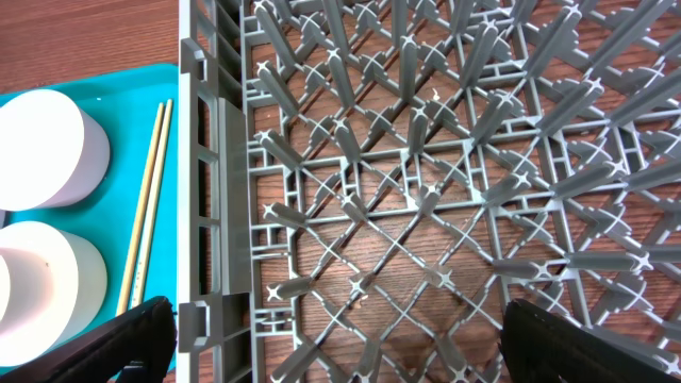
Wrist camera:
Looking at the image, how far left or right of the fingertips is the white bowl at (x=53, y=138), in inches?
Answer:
10.5 in to the left.
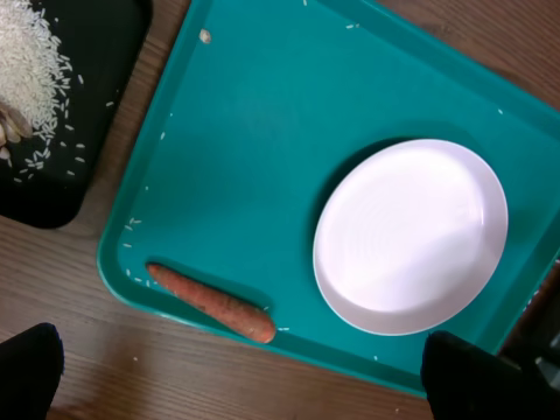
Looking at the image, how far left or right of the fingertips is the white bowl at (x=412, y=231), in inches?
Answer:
6.3 in to the right.
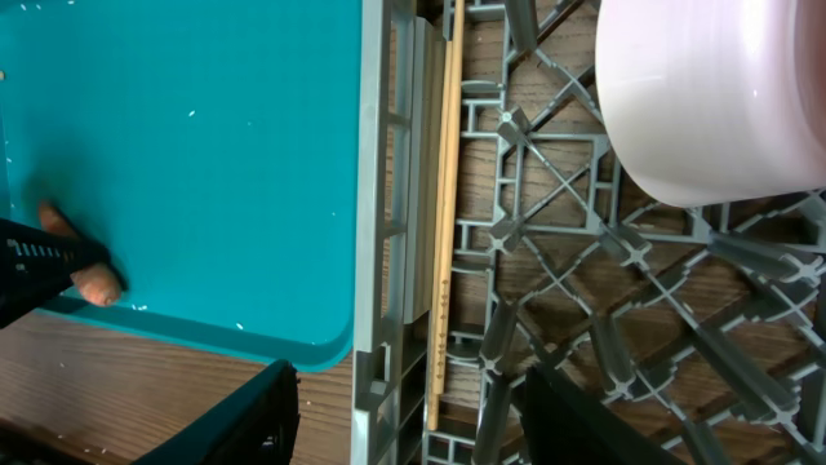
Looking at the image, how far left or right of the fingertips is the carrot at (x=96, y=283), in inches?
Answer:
10.8 in to the left.
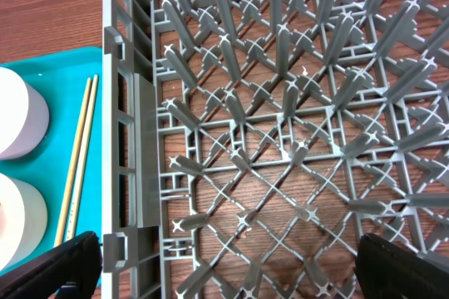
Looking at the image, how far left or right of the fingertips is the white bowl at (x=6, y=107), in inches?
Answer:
10.5 in to the left.
